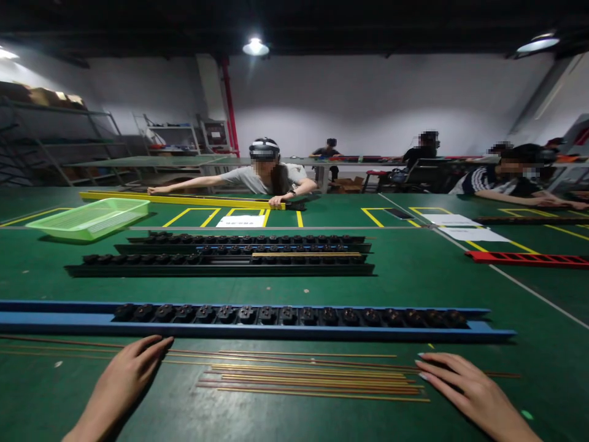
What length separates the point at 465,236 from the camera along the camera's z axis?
0.86 m

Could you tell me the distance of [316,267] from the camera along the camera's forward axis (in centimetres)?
56.8

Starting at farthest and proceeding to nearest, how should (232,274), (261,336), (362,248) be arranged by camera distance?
1. (362,248)
2. (232,274)
3. (261,336)

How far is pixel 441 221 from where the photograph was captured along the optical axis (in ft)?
3.38

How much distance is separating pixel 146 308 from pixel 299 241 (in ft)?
1.50

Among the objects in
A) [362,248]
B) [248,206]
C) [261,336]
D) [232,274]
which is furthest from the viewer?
[248,206]

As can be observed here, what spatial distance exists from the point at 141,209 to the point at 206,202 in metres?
0.32

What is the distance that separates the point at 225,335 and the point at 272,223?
656 millimetres

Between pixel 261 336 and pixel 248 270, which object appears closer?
pixel 261 336

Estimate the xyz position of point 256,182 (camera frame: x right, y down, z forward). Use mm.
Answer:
(-282, -376, 1391)

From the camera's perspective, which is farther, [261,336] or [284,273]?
[284,273]

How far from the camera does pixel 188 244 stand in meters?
0.68

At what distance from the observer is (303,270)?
1.856ft

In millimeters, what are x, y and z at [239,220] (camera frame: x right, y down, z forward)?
(-281, -4, 958)

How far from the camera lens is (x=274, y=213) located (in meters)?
1.09

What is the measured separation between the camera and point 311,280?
562 millimetres

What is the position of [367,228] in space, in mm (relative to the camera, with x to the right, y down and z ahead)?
(335, 48, 899)

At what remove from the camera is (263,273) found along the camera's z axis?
55.5cm

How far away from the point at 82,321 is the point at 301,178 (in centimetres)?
124.9

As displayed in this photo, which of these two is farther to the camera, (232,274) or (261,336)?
(232,274)

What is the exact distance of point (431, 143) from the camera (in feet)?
11.32

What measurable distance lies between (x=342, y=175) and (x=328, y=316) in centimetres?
417.7

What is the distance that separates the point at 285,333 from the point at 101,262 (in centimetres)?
60.8
